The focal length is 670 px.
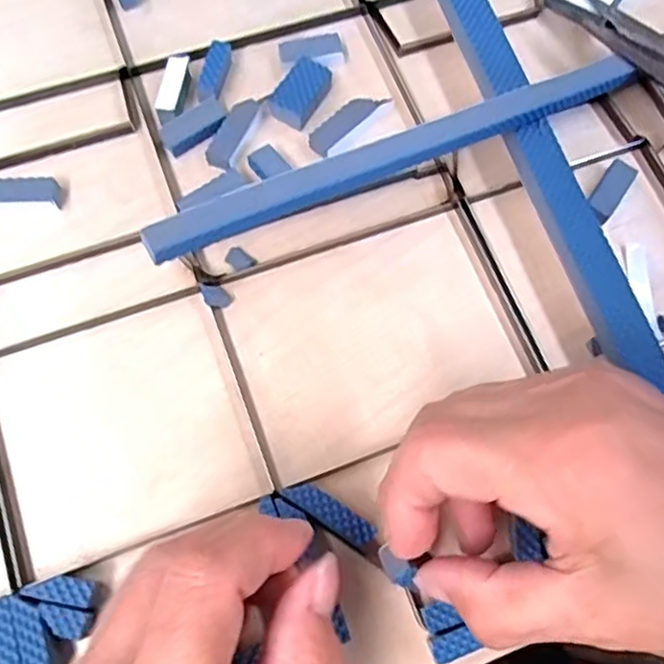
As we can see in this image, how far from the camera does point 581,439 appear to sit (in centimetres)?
16.4

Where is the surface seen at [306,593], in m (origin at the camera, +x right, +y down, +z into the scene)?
(-0.007, 0.071, 0.182)

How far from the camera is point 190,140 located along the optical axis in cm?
29.0

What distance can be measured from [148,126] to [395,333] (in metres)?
0.142

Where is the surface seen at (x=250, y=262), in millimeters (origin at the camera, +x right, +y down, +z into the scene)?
(-33, -29, 273)

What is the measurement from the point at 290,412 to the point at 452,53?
18.7 centimetres

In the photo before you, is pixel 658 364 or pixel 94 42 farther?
pixel 94 42

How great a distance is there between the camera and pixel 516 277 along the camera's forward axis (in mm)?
279

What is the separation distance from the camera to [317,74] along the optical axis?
0.298 metres

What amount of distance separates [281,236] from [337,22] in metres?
0.116

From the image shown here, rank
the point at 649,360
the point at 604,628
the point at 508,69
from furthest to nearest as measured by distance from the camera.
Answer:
1. the point at 508,69
2. the point at 649,360
3. the point at 604,628

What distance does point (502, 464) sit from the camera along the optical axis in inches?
6.67

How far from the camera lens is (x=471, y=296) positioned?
0.275 metres

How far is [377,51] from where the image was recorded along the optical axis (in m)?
0.314

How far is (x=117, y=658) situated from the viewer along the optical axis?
0.159 meters

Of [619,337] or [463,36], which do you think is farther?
[463,36]

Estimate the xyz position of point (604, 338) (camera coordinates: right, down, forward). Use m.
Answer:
(0.106, 0.002, 0.259)

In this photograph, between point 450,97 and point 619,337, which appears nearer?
point 619,337

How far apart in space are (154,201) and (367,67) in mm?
118

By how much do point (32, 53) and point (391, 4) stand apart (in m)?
0.172

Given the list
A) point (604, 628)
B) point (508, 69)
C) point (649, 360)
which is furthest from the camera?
point (508, 69)

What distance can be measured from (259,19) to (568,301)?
196mm

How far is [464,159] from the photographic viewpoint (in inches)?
11.74
